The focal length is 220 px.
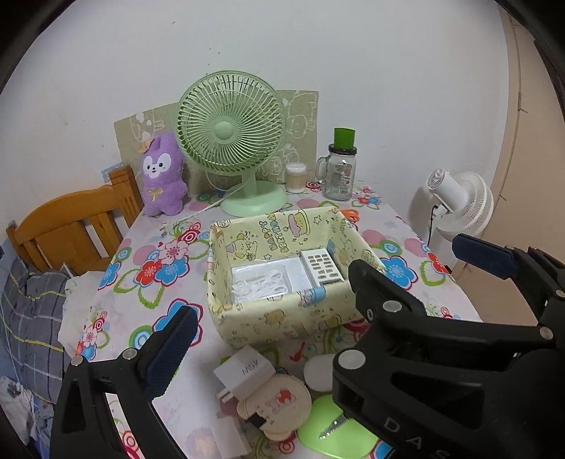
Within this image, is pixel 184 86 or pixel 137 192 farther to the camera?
pixel 137 192

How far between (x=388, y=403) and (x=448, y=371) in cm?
1.9

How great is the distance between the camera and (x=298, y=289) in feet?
1.048

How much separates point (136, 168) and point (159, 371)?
66.3 cm

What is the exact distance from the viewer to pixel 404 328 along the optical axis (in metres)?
0.056

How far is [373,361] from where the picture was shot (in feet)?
0.171

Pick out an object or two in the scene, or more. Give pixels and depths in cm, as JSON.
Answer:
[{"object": "white disc", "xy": [318, 371], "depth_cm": 22.1}, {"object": "white plug adapter", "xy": [245, 371], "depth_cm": 20.7}, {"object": "basket", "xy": [283, 318], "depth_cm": 22.0}, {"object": "round beige compact", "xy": [275, 406], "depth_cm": 18.9}]

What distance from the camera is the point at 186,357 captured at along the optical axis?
24.2 cm

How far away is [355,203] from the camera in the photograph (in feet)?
1.790

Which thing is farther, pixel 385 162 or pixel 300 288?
pixel 385 162

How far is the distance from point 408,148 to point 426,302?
599mm

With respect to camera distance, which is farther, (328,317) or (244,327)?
(328,317)

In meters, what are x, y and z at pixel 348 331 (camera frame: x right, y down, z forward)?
(0.089, 0.117, 0.275)

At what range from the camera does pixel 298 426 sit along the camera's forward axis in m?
0.170

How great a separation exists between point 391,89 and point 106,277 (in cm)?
92.2

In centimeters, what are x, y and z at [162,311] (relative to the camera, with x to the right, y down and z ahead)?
(-19.5, 10.4, 29.7)

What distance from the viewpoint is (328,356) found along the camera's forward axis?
23.4 centimetres

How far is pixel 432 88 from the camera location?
0.481 m
